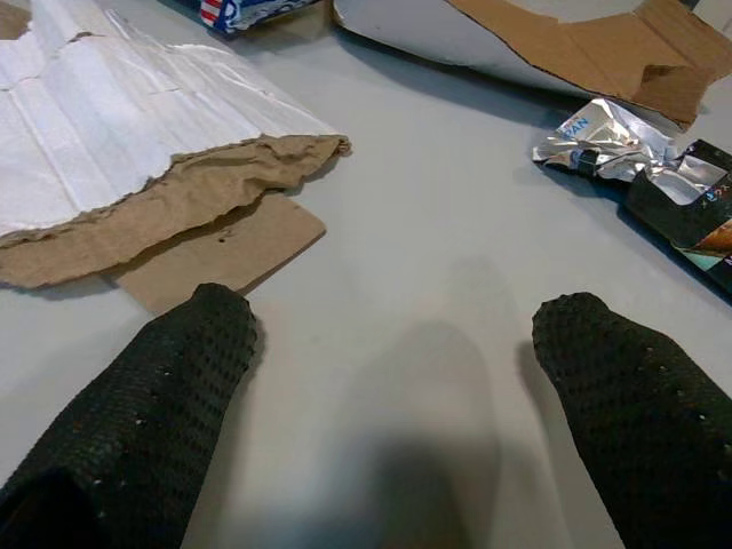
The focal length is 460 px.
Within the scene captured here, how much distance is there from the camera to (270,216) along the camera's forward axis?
0.130m

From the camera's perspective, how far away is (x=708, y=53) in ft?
0.835

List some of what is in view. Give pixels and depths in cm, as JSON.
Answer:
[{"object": "torn cardboard", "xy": [219, 217], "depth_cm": 12.4}]

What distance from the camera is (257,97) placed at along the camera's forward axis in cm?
16.8

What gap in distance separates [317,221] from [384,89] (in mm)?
93

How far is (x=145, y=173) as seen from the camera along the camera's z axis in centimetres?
11.4

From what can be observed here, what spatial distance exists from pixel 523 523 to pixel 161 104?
136 millimetres

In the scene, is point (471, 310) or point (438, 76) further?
point (438, 76)

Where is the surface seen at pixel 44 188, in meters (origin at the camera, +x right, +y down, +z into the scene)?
(-0.073, -0.019, 0.106)

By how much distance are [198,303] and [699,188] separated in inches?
6.32

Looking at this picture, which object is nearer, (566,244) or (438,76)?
(566,244)

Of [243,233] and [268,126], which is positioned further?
[268,126]

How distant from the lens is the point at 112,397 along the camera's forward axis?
0.061 metres

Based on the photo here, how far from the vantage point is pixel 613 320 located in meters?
0.080

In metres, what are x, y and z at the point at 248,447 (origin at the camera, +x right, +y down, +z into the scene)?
(-0.021, 0.033, 0.087)

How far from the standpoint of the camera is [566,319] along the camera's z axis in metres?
0.090

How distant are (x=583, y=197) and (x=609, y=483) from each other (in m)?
0.126

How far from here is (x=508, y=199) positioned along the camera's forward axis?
0.163 meters
